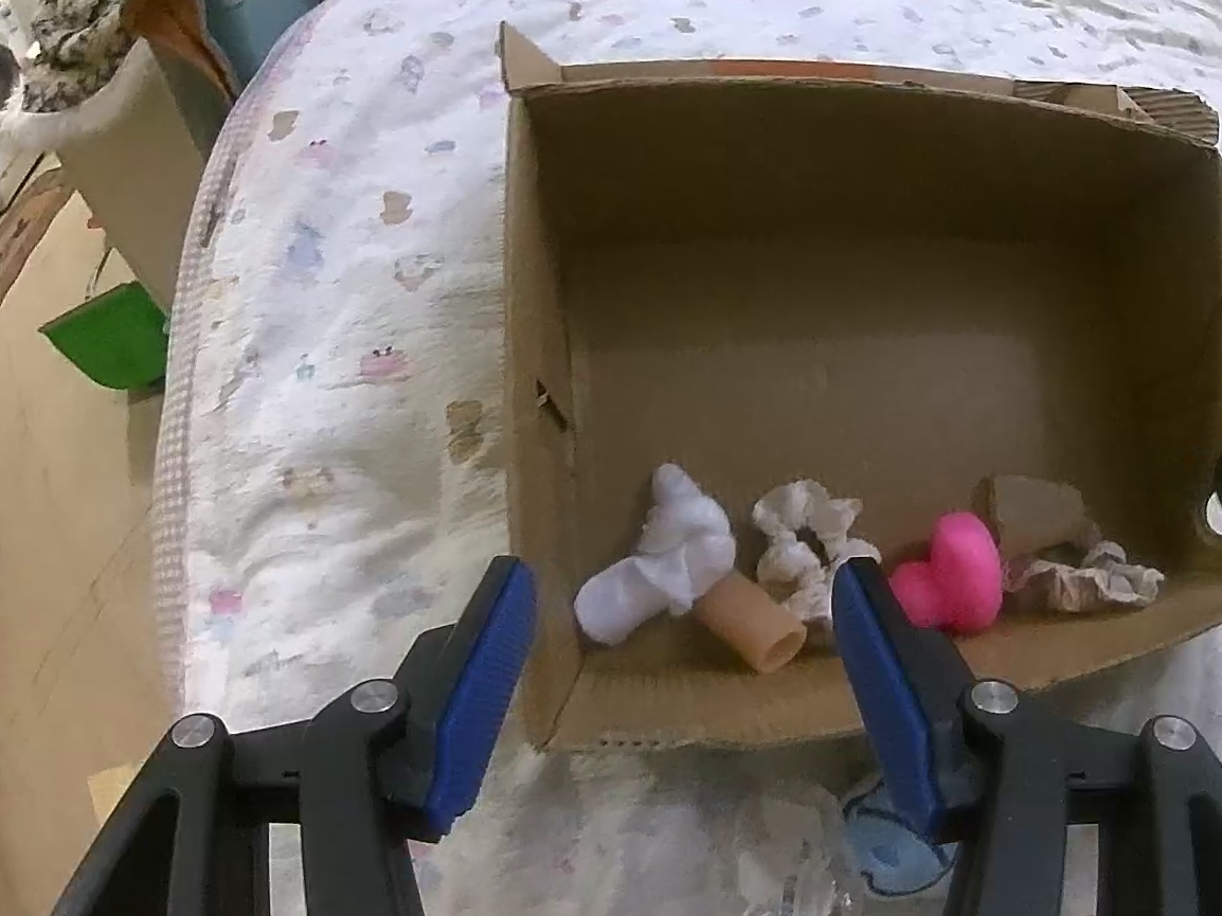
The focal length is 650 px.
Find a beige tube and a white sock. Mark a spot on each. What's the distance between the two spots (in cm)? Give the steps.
Beige tube: at (754, 630), depth ≈ 20.9 cm
White sock: at (666, 568), depth ≈ 21.6 cm
Offset in the image plane ≈ 3.6 cm
Depth offset = 21.6 - 20.9 = 0.7 cm
Distance = √(offset in the image plane² + depth offset²) = √(3.6² + 0.7²) = 3.7 cm
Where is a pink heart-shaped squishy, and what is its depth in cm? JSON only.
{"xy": [952, 571], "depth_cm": 21.5}
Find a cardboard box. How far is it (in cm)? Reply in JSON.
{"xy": [904, 102], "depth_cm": 18.8}
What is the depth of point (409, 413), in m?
0.276
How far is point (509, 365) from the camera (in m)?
0.156
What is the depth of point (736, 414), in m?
0.262
